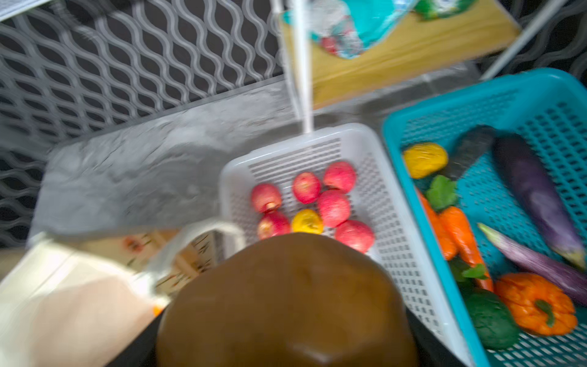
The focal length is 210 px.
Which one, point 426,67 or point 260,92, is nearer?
point 426,67

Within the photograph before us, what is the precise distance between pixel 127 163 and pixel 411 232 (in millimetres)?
647

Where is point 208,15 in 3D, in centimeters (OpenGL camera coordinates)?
(-15.3, 31.0, -41.6)

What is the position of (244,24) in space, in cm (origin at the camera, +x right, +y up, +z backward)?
(-8.4, 30.9, -44.0)

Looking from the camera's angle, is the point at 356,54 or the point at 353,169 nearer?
the point at 356,54

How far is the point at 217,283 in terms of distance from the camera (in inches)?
2.80

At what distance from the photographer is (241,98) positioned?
53.4cm

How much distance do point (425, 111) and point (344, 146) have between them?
130 millimetres

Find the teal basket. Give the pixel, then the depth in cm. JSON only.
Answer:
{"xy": [393, 124], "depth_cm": 32.3}

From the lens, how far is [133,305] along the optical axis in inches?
13.79

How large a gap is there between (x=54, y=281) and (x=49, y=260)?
0.91 inches

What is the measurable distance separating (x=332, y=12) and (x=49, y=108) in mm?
737

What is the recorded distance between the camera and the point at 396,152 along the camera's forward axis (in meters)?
0.303

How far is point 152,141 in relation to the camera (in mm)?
548

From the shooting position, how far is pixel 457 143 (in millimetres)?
371

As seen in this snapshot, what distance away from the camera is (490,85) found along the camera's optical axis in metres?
0.306

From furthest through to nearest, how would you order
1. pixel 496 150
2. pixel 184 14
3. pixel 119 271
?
pixel 184 14, pixel 496 150, pixel 119 271

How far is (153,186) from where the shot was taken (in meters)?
0.503

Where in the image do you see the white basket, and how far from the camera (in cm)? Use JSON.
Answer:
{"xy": [228, 171], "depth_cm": 35.2}
